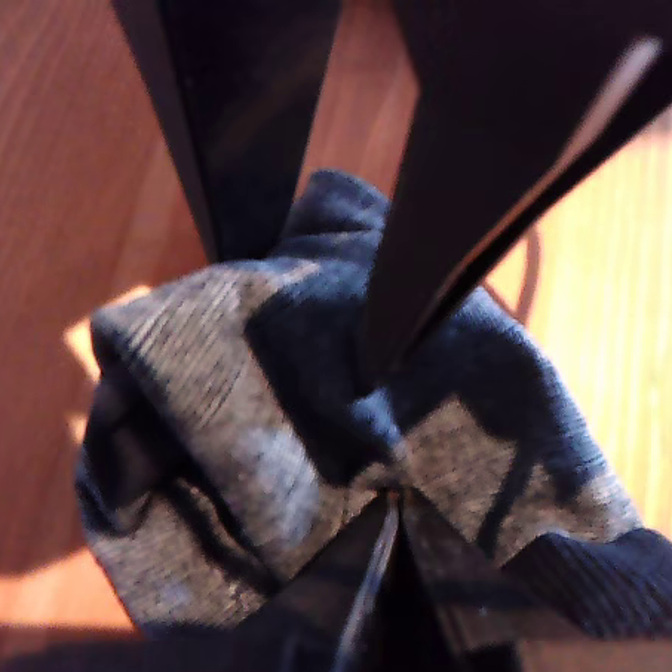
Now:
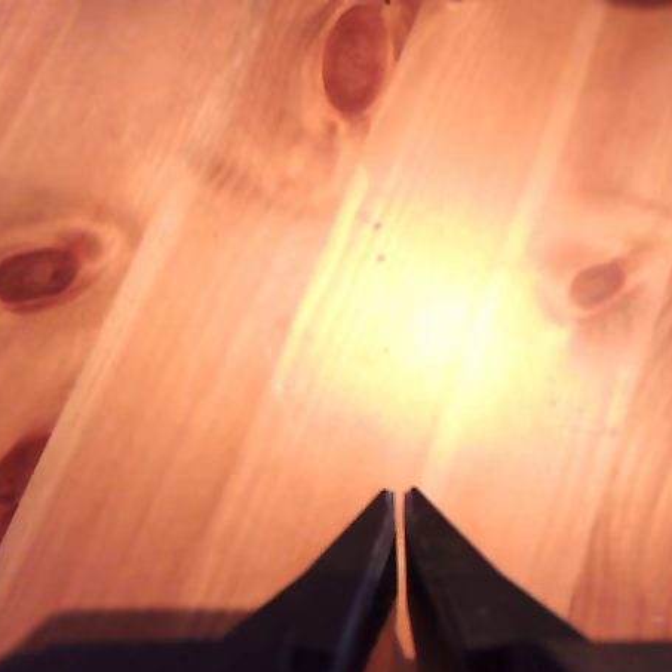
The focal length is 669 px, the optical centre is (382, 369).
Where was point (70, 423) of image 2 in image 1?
out of view
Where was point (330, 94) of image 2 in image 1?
out of view
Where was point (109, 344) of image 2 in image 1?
out of view
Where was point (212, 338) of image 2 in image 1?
out of view
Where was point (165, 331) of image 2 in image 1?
out of view
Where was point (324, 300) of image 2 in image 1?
out of view
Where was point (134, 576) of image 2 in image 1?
out of view
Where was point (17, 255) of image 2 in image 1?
out of view
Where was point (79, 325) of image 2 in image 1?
out of view
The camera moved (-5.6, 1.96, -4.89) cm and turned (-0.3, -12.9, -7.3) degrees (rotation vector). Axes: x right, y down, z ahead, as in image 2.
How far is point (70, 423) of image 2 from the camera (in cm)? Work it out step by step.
In image 1: out of view, so can't triangulate
Depth by eye ≈ 17.4 cm
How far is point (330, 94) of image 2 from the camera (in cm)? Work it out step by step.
In image 1: out of view, so can't triangulate
Depth by eye ≈ 19.3 cm
